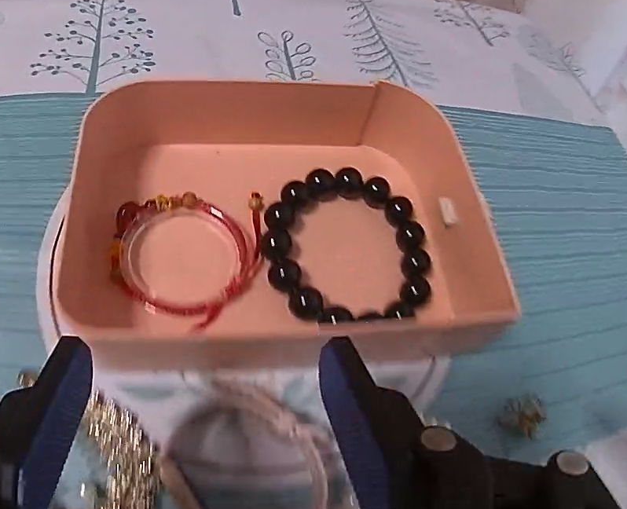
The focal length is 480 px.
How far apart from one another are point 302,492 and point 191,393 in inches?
2.43

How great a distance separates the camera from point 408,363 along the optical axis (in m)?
0.217

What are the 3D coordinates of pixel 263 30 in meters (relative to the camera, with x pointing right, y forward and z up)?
(-0.031, 0.321, 0.161)

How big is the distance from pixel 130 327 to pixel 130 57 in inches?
7.32

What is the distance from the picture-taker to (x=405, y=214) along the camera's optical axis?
0.797 ft

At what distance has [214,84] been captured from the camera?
218mm

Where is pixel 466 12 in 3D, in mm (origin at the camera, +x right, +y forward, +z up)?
(159, 411, 226)

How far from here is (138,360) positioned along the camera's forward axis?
0.171 metres

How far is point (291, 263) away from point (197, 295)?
4.4 centimetres

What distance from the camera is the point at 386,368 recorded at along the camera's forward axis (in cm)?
21.3

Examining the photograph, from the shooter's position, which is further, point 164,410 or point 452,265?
point 452,265

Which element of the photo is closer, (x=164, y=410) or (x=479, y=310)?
(x=164, y=410)

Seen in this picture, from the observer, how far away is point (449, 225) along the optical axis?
23.4 cm

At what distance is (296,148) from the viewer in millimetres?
264

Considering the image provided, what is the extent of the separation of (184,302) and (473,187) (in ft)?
0.457

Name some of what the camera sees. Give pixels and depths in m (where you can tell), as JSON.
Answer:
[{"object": "red string bracelet", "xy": [183, 254]}, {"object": "black bead bracelet", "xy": [348, 244]}, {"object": "tan ring-shaped bracelet", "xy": [243, 475]}, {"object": "pink box", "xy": [282, 333], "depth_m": 0.161}]

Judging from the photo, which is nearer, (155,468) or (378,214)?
(155,468)

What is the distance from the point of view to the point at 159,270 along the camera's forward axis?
0.209 m
